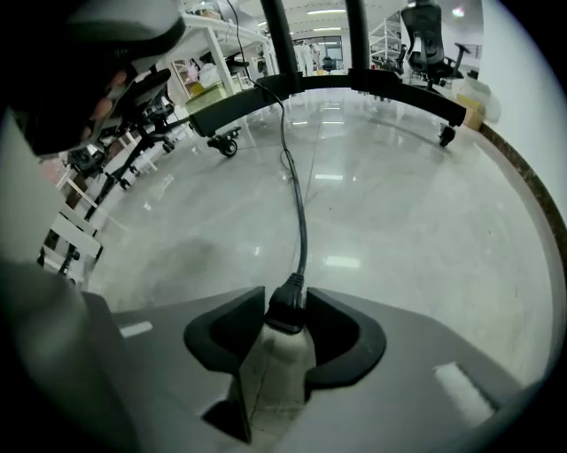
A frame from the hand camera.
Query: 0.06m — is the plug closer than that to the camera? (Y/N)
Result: N
